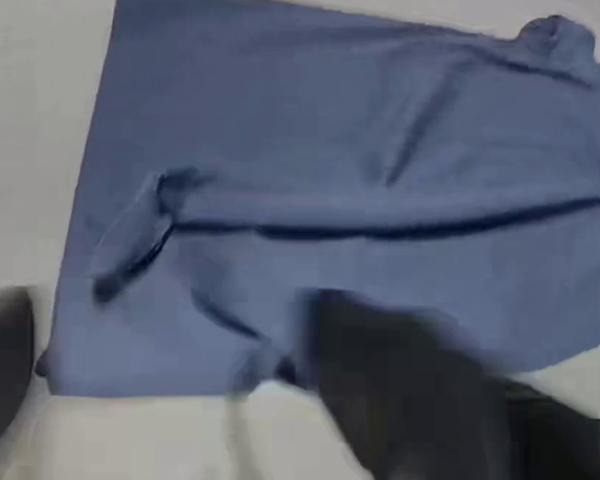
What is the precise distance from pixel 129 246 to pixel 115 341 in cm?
4.8

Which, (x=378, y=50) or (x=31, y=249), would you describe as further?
(x=378, y=50)

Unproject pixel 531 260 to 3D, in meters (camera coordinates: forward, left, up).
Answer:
(0.269, -0.159, -0.024)

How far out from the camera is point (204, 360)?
0.182m

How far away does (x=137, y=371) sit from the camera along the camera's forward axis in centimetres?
17.1

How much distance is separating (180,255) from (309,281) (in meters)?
0.065

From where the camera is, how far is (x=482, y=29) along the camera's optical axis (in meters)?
0.419

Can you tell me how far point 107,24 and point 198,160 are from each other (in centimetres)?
14.9

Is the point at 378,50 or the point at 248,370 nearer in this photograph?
the point at 248,370

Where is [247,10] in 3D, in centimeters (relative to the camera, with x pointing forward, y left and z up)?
(30.3, 3.7, 18.7)

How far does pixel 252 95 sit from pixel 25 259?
0.569 feet

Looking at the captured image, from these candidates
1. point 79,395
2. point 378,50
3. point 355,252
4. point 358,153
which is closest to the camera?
point 79,395

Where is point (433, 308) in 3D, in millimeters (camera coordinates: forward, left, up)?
(230, -74, -40)

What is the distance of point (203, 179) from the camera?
22.2 cm

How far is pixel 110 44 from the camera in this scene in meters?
0.247

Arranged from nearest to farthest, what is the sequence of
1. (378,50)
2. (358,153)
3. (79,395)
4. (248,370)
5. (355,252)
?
1. (79,395)
2. (248,370)
3. (355,252)
4. (358,153)
5. (378,50)

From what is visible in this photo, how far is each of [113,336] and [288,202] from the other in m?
0.116

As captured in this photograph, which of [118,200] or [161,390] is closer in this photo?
[161,390]

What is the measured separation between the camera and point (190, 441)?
166 millimetres

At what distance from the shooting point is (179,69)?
25.4 cm

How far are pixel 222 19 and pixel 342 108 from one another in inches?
4.77

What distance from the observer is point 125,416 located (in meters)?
0.161

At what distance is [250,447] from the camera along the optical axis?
0.173m
